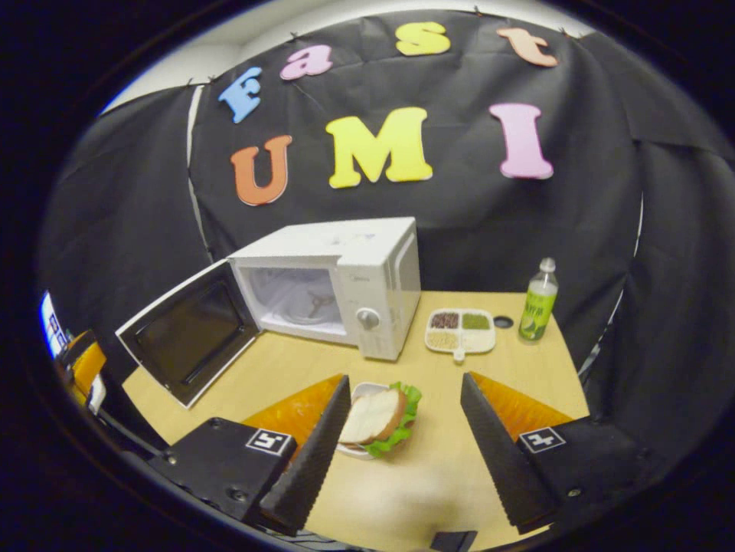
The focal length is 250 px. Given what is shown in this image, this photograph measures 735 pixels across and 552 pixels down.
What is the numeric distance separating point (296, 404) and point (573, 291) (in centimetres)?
94.0

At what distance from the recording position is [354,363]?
0.473m

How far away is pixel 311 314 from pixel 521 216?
689 mm

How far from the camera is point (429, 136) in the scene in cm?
63.4

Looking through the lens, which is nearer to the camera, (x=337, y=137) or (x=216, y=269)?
(x=216, y=269)

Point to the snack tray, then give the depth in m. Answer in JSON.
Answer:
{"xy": [461, 329], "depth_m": 0.499}

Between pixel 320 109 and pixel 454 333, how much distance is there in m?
0.941

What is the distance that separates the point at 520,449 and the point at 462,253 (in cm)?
75.1

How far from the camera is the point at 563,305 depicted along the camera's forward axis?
680mm

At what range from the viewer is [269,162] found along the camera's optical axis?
83.3cm

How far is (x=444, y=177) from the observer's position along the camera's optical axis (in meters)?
0.668

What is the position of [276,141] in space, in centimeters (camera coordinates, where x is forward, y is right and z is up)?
(78.6, -37.8, 59.8)

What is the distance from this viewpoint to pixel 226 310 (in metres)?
0.522

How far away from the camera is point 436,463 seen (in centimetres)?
23.2

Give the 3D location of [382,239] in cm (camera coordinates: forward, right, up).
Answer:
(47.3, 2.8, 8.0)

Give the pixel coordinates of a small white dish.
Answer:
(367, 390)

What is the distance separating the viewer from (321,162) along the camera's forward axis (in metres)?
0.780

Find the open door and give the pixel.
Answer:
(187, 345)

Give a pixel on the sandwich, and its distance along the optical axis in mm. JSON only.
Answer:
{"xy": [379, 420], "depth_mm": 236}

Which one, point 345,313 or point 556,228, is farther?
point 556,228

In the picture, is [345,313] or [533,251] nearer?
[345,313]
